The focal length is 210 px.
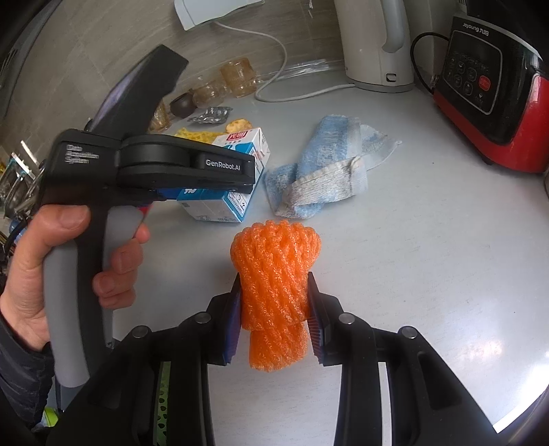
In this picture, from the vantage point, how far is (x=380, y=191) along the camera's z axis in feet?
0.616

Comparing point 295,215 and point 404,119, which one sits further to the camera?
point 404,119

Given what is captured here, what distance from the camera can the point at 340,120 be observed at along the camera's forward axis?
242mm

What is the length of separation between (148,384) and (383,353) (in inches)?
3.28

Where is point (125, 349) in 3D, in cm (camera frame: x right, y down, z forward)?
(-5.2, 4.3, 5.1)

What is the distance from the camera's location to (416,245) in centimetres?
14.9

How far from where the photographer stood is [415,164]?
0.631 ft

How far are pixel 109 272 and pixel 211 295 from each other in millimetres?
104

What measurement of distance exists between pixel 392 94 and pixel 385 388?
0.423 meters

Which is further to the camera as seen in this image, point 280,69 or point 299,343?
point 280,69

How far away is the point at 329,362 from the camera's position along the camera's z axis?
0.063m

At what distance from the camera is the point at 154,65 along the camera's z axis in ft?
0.250

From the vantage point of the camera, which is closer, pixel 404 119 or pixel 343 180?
pixel 343 180

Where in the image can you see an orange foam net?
(274, 270)

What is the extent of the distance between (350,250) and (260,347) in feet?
0.361

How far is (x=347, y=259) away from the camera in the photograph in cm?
16.3

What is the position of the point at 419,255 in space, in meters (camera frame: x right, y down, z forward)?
(0.120, 0.024, 0.144)

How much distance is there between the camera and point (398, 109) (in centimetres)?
25.6
